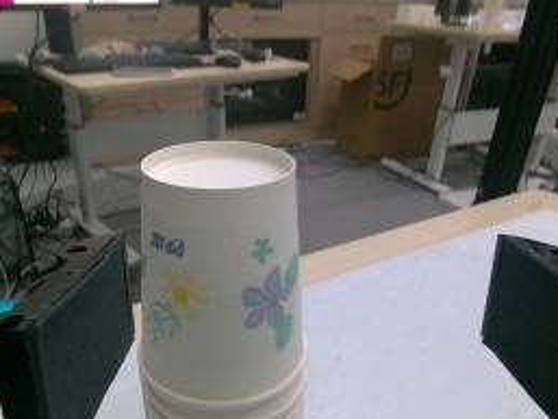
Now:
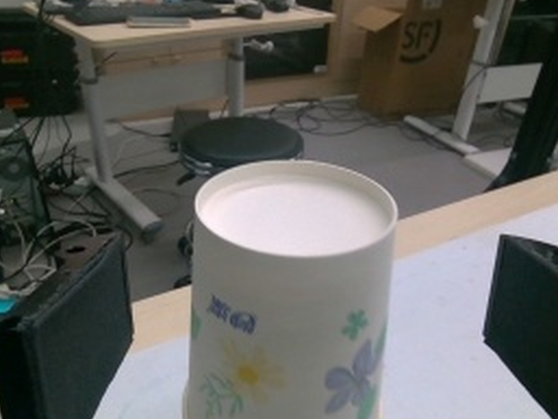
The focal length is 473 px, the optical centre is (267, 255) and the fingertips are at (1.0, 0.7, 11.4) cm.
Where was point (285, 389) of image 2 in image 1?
[210, 305]
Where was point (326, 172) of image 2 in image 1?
[251, 150]
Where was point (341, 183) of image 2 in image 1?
[260, 157]
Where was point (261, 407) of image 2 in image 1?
[193, 324]
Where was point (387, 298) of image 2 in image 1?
[292, 233]
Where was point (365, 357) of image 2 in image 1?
[276, 282]
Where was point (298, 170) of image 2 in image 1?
[229, 149]
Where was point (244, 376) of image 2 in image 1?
[178, 297]
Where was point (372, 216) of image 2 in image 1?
[278, 171]
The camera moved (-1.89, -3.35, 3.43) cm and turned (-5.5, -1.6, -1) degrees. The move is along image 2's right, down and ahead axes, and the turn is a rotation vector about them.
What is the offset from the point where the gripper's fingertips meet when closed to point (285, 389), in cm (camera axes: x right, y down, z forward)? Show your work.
Match in image 1: (210, 305)
Lens distortion: small
Without the rotation = (210, 305) rotated by (5.5, 1.6, 1) degrees = (223, 258)
Parallax in y = 258 − 389 = -131 px
Pixels from centre = 258 − 255 = 3 px
Depth = (focal length × move down − pixels from centre × move ahead) ÷ parallax = (473 × (-3.35) − 3 × 3.43) ÷ (-131) = (-1584.55 − 10.29) ÷ (-131) = -1594.84 ÷ (-131) = 12.2 cm
Right of the camera = (x − centre x) × depth ÷ focal length = (285 − 267) × 12.2 ÷ 473 = 0.5 cm
Down from the camera = (y − centre y) × depth ÷ focal length = (389 − 255) × 12.2 ÷ 473 = 3.5 cm
From the fingertips = (right, down, depth) − fingertips = (0.5, 3.5, 12.2) − (1.0, 0.7, 11.4) = (-0.5, 2.8, 0.8) cm
Between the fingers? no
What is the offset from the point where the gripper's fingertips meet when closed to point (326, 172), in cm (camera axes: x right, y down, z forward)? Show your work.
Match in image 1: (251, 150)
Lens distortion: small
Without the rotation = (251, 150) rotated by (5.5, 1.6, 1) degrees = (266, 101)
Parallax in y = 101 − 172 = -71 px
Pixels from centre = 101 − 255 = -154 px
Depth = (focal length × move down − pixels from centre × move ahead) ÷ parallax = (473 × (-3.35) − (-154) × 3.43) ÷ (-71) = (-1584.55 − (-528.22)) ÷ (-71) = -1056.33 ÷ (-71) = 14.9 cm
Right of the camera = (x − centre x) × depth ÷ focal length = (326 − 267) × 14.9 ÷ 473 = 1.9 cm
Down from the camera = (y − centre y) × depth ÷ focal length = (172 − 255) × 14.9 ÷ 473 = -2.6 cm
From the fingertips = (right, down, depth) − fingertips = (1.9, -2.6, 14.9) − (1.0, 0.7, 11.4) = (0.9, -3.3, 3.5) cm
Between the fingers? no
